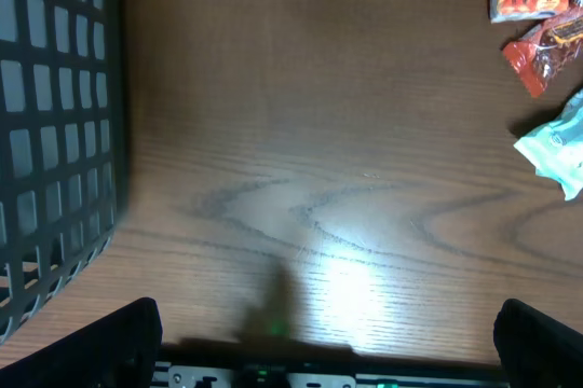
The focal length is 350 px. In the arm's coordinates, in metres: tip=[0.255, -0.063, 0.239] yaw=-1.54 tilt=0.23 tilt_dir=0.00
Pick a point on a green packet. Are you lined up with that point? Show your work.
Green packet: pixel (572, 146)
Going straight down, the gripper lands at: (323, 170)
Error right in the picture ≈ 0.213 m
Error up in the picture ≈ 0.028 m
Picture right, in the arm's axes = (cos(yaw), sin(yaw)) = (cos(-1.54), sin(-1.54)) = (0.031, -1.000)
Picture up, in the arm's axes = (-sin(yaw), cos(yaw)) = (1.000, 0.031)
Move = error right * picture right + error up * picture up = 0.213 * (0.031, -1.000) + 0.028 * (1.000, 0.031) = (0.035, -0.212) m
New position = tip + move = (0.255, -0.063) + (0.035, -0.212) = (0.290, -0.275) m
Length of the move = sqrt(0.035^2 + (-0.212)^2) = 0.215 m
Lined up (within 0.02 m)? 0.215 >= 0.02, so no
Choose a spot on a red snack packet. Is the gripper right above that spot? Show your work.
Red snack packet: pixel (547, 47)
Going straight down, the gripper lands at: (323, 170)
Error right in the picture ≈ 0.188 m
Error up in the picture ≈ 0.109 m
Picture right, in the arm's axes = (cos(yaw), sin(yaw)) = (cos(-1.54), sin(-1.54)) = (0.031, -1.000)
Picture up, in the arm's axes = (-sin(yaw), cos(yaw)) = (1.000, 0.031)
Move = error right * picture right + error up * picture up = 0.188 * (0.031, -1.000) + 0.109 * (1.000, 0.031) = (0.115, -0.185) m
New position = tip + move = (0.255, -0.063) + (0.115, -0.185) = (0.370, -0.248) m
Length of the move = sqrt(0.115^2 + (-0.185)^2) = 0.218 m
Lined up (within 0.02 m)? 0.218 >= 0.02, so no
